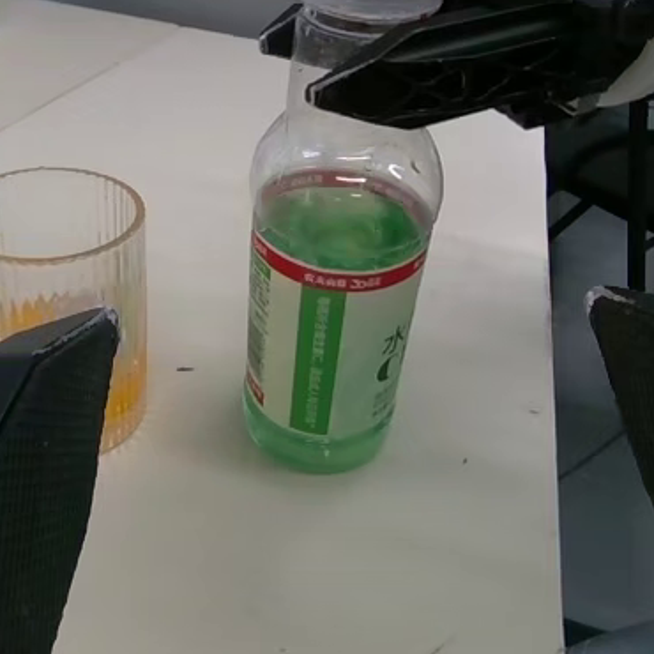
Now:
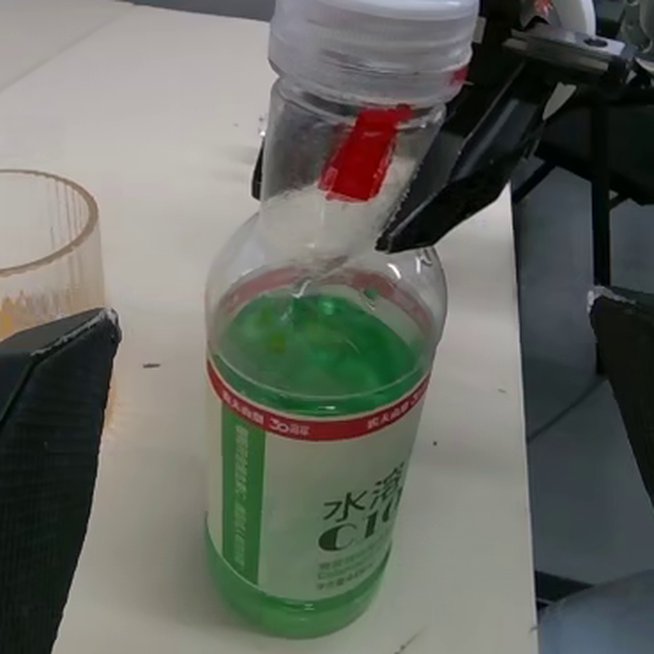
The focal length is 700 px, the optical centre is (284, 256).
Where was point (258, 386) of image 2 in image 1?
moved
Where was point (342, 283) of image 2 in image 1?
moved
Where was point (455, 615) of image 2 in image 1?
[480, 630]
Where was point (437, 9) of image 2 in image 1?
moved
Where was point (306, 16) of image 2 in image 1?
moved
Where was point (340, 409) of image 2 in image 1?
moved
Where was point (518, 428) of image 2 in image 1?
[550, 449]
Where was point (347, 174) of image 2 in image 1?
moved
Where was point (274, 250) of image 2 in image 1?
moved
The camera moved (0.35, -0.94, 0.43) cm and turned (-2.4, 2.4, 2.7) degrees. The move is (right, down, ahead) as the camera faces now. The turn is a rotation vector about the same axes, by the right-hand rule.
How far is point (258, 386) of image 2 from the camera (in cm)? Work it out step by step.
Same point in image 1: it moved, so can't triangulate
Depth by eye ≈ 16.6 cm
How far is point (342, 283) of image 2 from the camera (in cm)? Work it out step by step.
Same point in image 1: it moved, so can't triangulate
Depth by eye ≈ 15.6 cm
